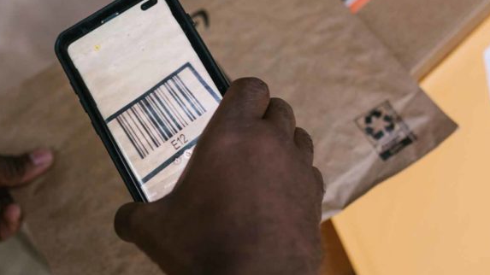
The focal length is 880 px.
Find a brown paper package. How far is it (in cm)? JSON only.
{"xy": [244, 43], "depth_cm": 64.1}
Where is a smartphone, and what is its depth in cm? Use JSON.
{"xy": [144, 84], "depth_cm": 57.8}
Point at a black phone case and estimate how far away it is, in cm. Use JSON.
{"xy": [88, 97], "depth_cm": 57.9}
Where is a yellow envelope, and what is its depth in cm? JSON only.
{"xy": [462, 195], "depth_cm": 71.7}
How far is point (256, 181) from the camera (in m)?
0.485
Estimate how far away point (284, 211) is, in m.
0.482
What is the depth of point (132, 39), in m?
0.587
